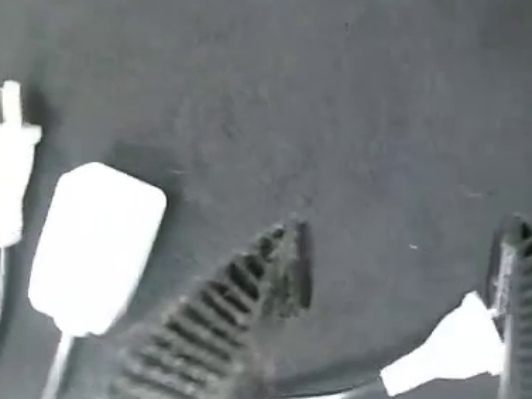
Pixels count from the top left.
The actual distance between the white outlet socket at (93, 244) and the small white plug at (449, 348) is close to 11.9 centimeters.
